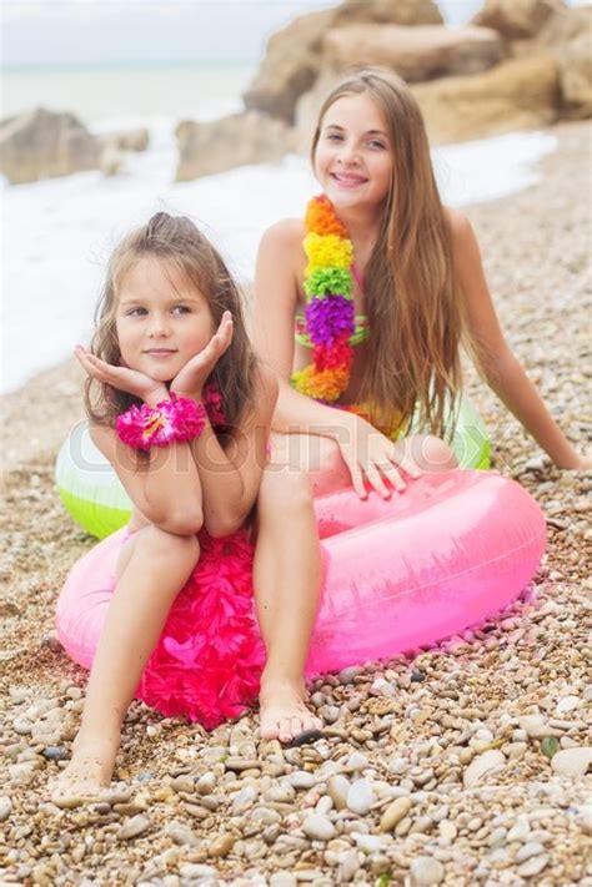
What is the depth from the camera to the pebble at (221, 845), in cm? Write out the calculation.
Opposite edges: (209, 856), (234, 836)
Real span parallel to the image plane ≈ 6.9 cm
Span in the image = √((234 - 209)² + (856 - 836)²) = 32 px
Focal length ≈ 1110 px
Depth = focal length × real span / span in the image = 1110 × 6.9 / 32 = 239.3 cm
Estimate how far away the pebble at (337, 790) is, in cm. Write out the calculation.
Opposite edges: (342, 775), (336, 809)
Real span parallel to the image plane ≈ 7.9 cm
Span in the image = √((342 - 336)² + (809 - 775)²) = 35 px
Depth = focal length × real span / span in the image = 1110 × 7.9 / 35 = 250.5 cm
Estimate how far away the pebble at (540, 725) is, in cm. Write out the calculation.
Opposite edges: (518, 722), (558, 736)
Real span parallel to the image plane ≈ 10.1 cm
Span in the image = √((558 - 518)² + (736 - 722)²) = 42 px
Depth = focal length × real span / span in the image = 1110 × 10.1 / 42 = 266.9 cm
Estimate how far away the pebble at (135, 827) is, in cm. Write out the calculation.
Opposite edges: (117, 835), (149, 820)
Real span parallel to the image plane ≈ 7.9 cm
Span in the image = √((149 - 117)² + (835 - 820)²) = 35 px
Depth = focal length × real span / span in the image = 1110 × 7.9 / 35 = 250.5 cm
